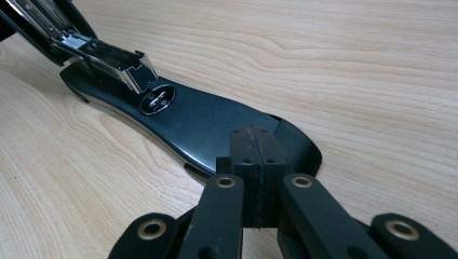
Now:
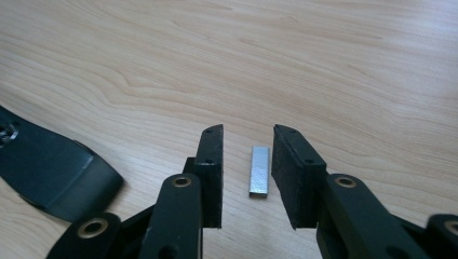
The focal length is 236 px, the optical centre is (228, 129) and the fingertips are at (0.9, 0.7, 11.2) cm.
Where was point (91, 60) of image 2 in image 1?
[228, 30]
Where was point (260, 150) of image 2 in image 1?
out of view
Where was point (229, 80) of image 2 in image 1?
[430, 32]
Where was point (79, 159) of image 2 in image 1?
[260, 123]
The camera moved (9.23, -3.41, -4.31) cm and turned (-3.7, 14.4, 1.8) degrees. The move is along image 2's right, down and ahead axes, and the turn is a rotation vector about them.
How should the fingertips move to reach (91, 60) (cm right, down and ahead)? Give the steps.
Same point in image 1: (228, 30)
Lens distortion: small
Without the rotation = (228, 30) rotated by (3.7, -14.4, -1.8) degrees = (163, 9)
Disparity in x = 163 - 91 = 72 px
Pixels from centre = 163 - 228 = -65 px
Depth = (focal length × move right - pixels from centre × move ahead) / disparity = (236 × 9.23 - (-65) × (-4.31)) / 72 = (2178.28 - 280.15) / 72 = 1898.13 / 72 = 26.4 cm
Right of the camera ≈ -15.5 cm
Down from the camera ≈ -7.7 cm
Offset = (right, down, depth) - fingertips = (-15.5, -7.7, 26.4) - (0.9, 0.7, 11.2) = (-16.4, -8.4, 15.2) cm
Between the fingers? no
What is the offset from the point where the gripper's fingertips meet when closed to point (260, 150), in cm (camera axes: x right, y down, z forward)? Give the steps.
Same point in image 1: out of view, so can't triangulate
Depth ≈ 17.3 cm
Right of the camera = (x - centre x) × depth / focal length = (260 - 228) × 17.3 / 236 = 2.3 cm
Down from the camera = (y - centre y) × depth / focal length = (150 - 129) × 17.3 / 236 = 1.5 cm
Offset = (right, down, depth) - fingertips = (2.3, 1.5, 17.3) - (0.9, 0.7, 11.2) = (1.4, 0.8, 6.1) cm
Between the fingers? no
